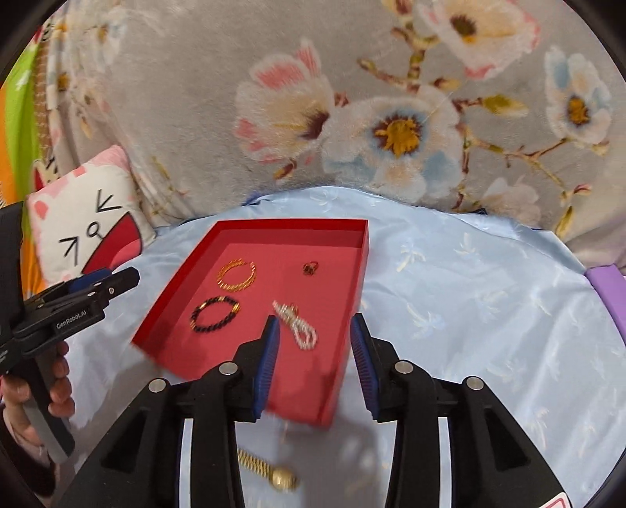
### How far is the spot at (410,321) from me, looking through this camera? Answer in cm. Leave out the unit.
25.0

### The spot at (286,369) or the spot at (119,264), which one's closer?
spot at (286,369)

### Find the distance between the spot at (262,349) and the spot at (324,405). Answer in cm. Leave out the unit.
15.0

